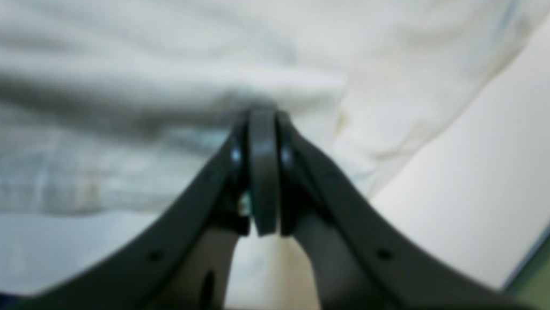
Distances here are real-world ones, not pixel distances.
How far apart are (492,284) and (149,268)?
0.883 feet

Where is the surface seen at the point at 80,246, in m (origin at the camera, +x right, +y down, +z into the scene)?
(-0.096, 0.045, 0.144)

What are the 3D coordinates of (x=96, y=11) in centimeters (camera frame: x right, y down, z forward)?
(-6.3, -5.1, 10.3)

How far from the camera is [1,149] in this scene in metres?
0.121

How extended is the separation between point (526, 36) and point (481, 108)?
37mm

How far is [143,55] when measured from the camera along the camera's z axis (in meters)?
0.108

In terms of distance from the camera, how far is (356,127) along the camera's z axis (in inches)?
5.51

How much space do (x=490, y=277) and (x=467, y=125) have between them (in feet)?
0.461

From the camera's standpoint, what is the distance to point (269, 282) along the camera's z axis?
17.9cm

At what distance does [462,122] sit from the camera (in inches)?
6.21

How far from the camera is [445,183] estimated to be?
17.4 cm

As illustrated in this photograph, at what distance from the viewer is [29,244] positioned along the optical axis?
13.9cm

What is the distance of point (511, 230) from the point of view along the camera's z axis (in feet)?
0.671

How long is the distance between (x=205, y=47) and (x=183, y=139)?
0.123 ft

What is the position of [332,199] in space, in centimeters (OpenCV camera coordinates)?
(1.5, 1.1, 7.5)

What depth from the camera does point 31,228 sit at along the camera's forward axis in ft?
0.445

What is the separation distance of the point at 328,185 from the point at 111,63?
0.089 m

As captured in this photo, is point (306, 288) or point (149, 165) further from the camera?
point (306, 288)

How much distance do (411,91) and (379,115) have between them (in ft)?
0.062

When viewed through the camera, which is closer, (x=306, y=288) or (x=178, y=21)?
(x=178, y=21)

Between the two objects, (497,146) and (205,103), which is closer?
(205,103)
